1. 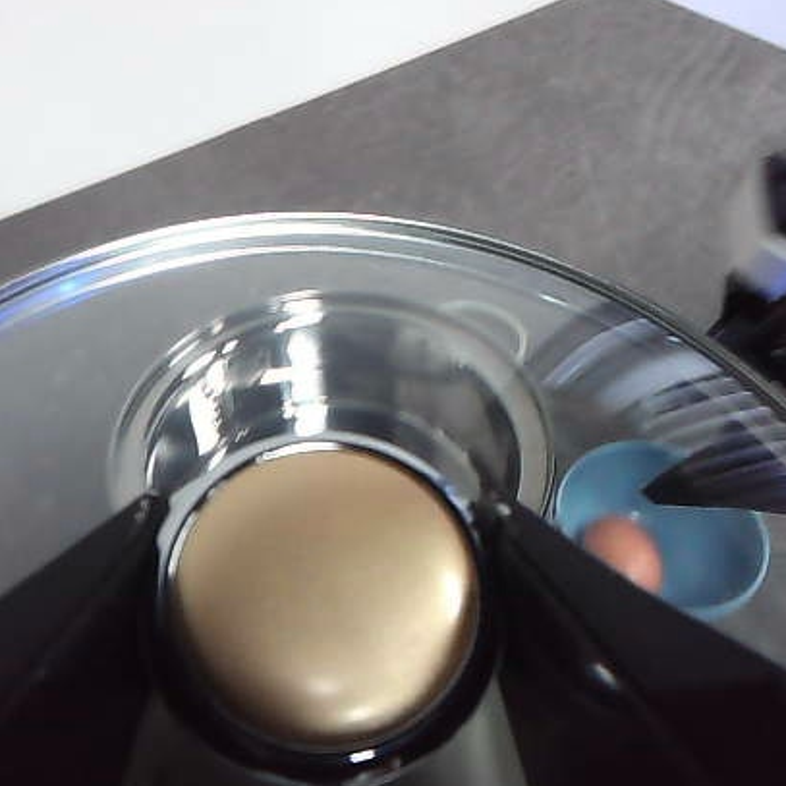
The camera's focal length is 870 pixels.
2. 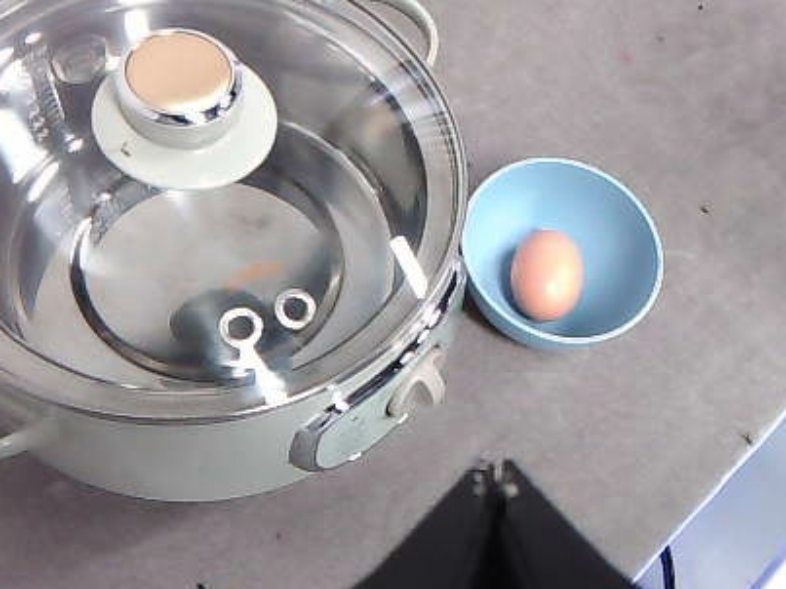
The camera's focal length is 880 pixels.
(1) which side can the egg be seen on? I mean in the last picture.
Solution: right
